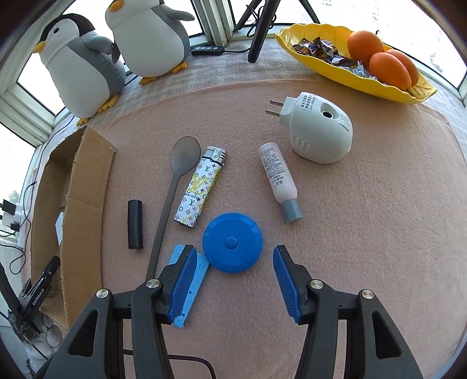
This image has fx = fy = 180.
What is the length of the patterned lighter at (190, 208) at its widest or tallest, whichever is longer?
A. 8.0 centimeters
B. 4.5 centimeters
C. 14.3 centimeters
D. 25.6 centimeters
A
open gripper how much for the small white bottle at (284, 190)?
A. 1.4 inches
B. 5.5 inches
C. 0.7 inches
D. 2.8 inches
C
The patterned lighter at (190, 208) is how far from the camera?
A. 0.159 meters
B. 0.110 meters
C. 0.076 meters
A
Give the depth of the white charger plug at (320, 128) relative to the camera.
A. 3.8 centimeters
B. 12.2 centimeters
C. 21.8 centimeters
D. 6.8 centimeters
B
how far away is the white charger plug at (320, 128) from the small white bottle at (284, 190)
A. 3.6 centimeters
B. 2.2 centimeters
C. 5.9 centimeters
C
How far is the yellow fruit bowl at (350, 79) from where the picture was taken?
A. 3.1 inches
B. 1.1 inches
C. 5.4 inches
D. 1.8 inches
C
